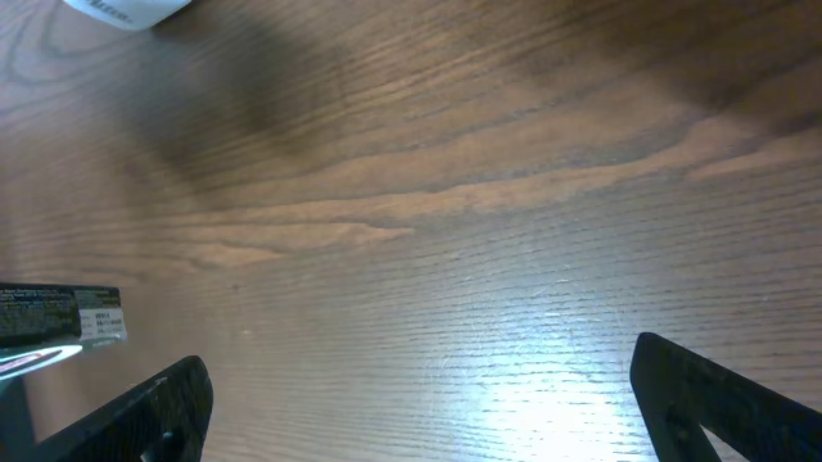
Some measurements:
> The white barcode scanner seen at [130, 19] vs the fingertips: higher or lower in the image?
higher
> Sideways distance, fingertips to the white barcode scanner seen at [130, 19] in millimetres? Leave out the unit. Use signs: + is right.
-217
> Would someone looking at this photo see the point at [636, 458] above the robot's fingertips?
no
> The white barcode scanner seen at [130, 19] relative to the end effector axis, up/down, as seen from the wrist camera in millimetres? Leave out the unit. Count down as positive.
-86
